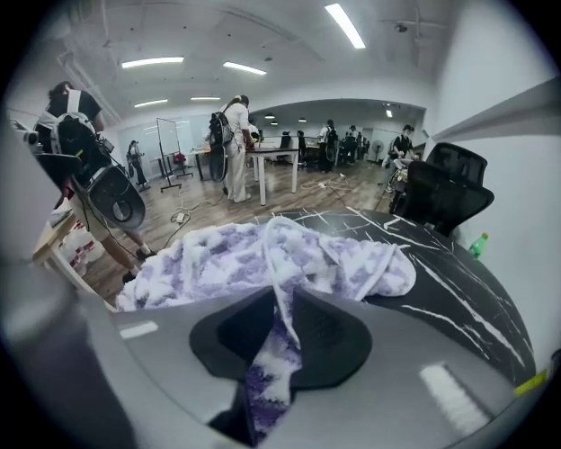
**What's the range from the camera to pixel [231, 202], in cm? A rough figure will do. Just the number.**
208

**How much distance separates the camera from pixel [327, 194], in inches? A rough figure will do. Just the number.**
94

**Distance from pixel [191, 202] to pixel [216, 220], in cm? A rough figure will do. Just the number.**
90

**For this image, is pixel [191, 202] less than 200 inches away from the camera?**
yes

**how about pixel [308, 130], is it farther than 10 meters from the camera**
no

